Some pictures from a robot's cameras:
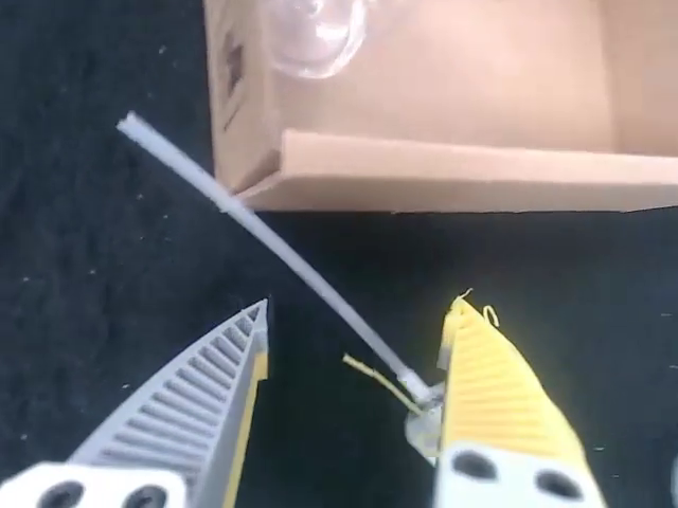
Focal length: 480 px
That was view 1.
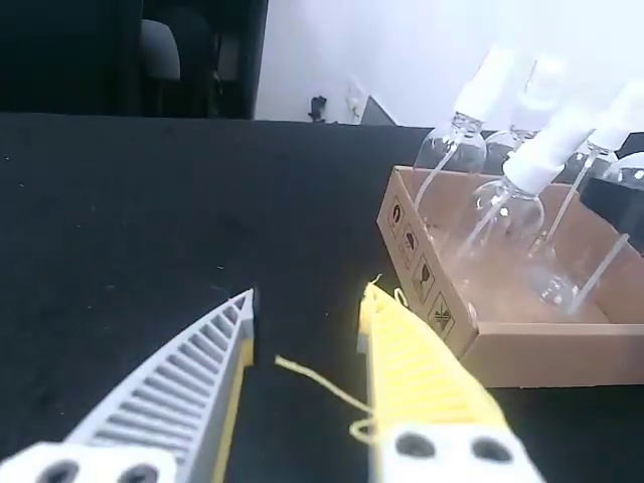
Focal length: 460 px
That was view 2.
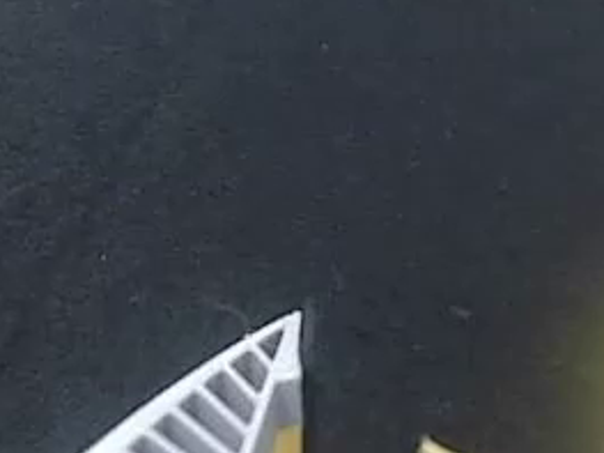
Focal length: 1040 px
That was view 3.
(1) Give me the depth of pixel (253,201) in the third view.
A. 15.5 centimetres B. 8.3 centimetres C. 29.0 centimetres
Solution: C
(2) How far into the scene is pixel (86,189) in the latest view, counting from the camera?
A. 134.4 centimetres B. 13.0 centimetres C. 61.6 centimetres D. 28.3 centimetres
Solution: D
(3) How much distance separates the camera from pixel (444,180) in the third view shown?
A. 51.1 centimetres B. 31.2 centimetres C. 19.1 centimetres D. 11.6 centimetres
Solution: B
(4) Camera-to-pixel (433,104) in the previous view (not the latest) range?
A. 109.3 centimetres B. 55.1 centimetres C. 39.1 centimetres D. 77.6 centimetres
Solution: A
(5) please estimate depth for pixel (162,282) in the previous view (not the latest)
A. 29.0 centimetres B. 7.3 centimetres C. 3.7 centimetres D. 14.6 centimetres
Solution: A
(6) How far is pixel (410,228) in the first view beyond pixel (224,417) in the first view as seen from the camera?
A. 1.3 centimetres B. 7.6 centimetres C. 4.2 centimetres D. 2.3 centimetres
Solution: B
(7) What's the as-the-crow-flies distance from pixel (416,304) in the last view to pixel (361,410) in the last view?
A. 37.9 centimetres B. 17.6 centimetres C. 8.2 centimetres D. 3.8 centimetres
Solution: D
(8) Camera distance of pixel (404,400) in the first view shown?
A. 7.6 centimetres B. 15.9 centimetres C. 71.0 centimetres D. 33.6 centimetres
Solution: B
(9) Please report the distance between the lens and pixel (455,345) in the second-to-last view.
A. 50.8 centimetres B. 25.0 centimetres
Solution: B
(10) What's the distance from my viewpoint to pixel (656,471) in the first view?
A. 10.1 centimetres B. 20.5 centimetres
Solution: B
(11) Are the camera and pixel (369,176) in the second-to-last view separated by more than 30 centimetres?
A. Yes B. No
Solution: A
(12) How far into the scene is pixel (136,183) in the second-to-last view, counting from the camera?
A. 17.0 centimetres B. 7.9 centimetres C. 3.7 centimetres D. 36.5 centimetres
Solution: D
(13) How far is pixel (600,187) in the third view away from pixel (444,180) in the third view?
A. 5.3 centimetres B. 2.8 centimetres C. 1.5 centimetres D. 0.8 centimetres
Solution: A
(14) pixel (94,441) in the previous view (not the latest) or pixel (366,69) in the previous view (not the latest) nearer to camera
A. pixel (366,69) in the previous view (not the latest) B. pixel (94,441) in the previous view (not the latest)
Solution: B
